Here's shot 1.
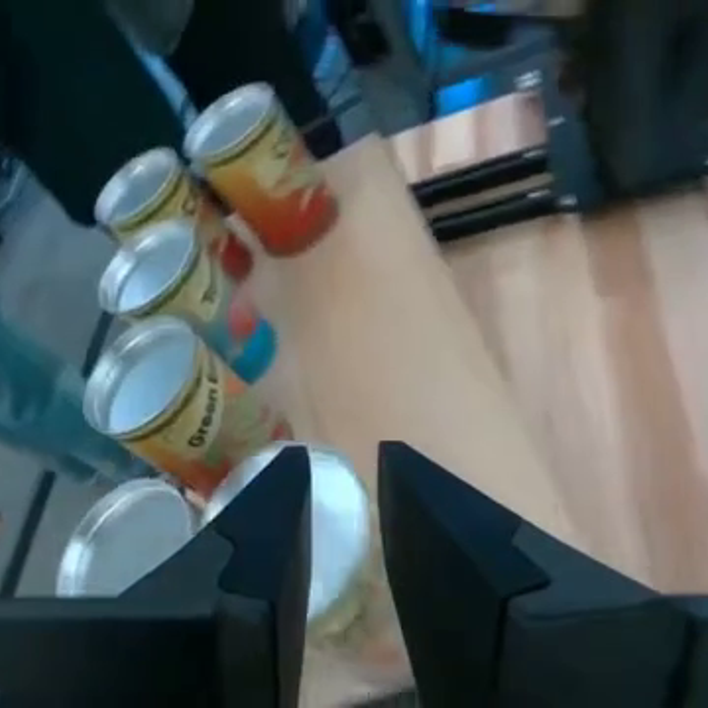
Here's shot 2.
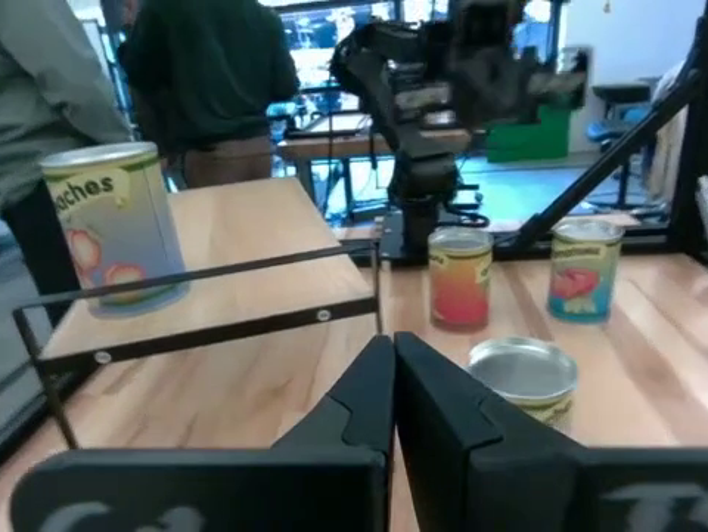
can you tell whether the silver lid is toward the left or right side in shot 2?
Right
